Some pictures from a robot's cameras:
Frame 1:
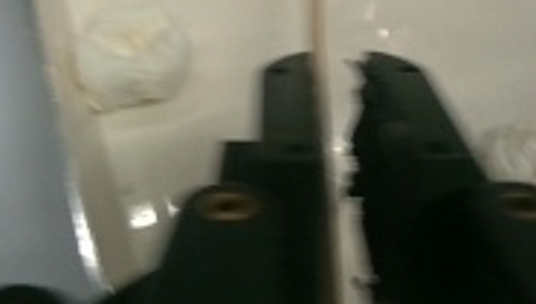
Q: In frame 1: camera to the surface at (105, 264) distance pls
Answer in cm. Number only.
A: 11.5
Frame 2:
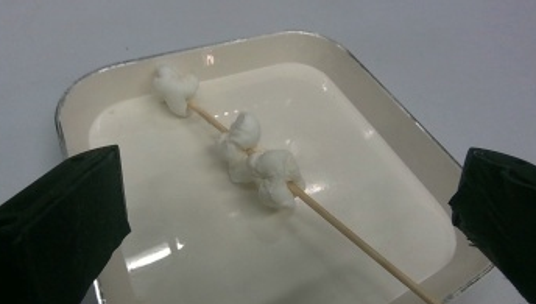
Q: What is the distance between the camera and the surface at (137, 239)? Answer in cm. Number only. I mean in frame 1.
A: 13.3
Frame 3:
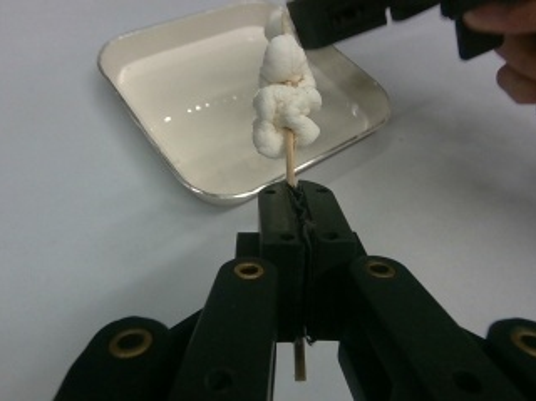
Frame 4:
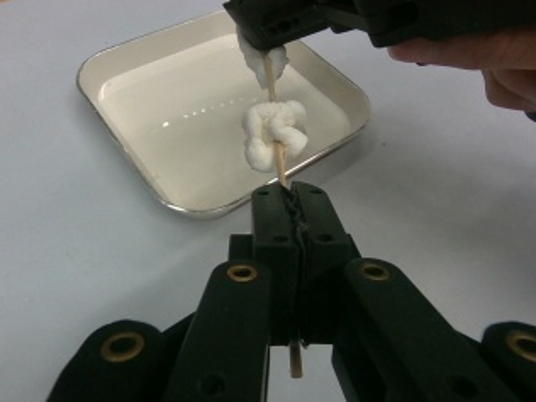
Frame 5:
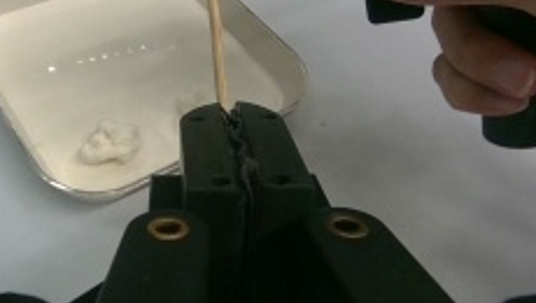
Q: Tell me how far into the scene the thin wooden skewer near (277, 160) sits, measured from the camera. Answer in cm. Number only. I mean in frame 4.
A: 11.0
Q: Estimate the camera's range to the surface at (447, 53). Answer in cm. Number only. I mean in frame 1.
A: 16.6
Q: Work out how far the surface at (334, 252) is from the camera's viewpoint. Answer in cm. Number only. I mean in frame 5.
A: 7.1
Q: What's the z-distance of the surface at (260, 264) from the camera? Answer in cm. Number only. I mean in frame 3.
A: 7.5
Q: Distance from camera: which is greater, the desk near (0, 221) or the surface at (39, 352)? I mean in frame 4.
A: desk near (0, 221)
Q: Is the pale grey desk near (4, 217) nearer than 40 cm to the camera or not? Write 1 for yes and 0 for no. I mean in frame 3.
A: 1
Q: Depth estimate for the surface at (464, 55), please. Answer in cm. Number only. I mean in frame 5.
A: 18.1
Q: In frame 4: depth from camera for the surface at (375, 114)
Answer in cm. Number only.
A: 26.2
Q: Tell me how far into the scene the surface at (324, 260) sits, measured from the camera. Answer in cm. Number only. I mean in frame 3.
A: 7.9
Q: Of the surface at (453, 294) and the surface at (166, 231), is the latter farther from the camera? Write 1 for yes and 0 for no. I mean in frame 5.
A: 0
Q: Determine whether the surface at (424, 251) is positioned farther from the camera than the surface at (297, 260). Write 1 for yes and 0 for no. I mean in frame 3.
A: 1
